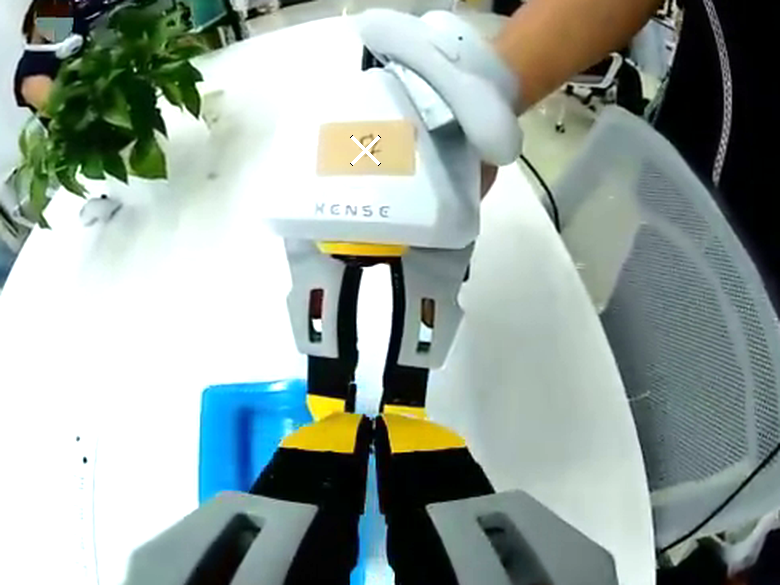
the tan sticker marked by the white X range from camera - 8.2 cm
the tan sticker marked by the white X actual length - 2.5 cm
